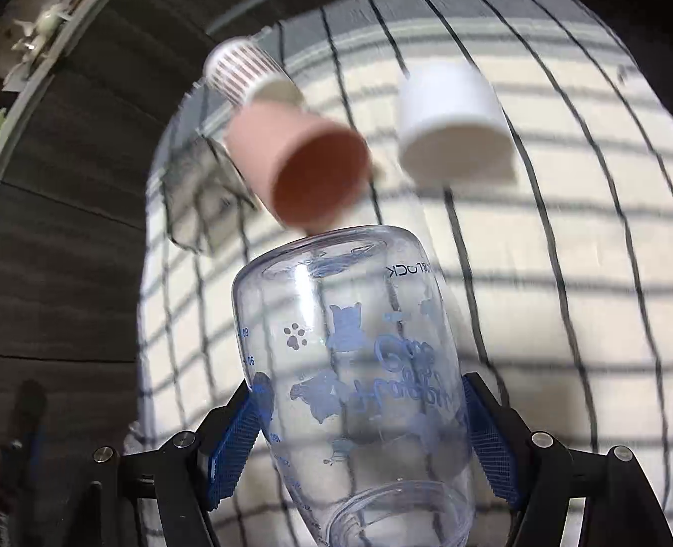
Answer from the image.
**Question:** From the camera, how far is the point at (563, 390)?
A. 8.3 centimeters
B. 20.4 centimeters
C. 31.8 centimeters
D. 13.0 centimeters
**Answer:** D. 13.0 centimeters

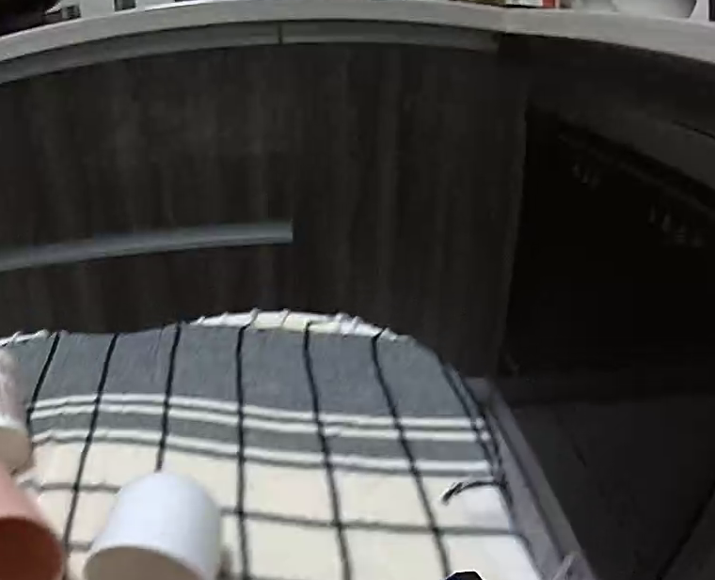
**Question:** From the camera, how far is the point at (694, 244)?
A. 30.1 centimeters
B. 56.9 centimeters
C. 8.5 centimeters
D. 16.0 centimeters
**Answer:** B. 56.9 centimeters

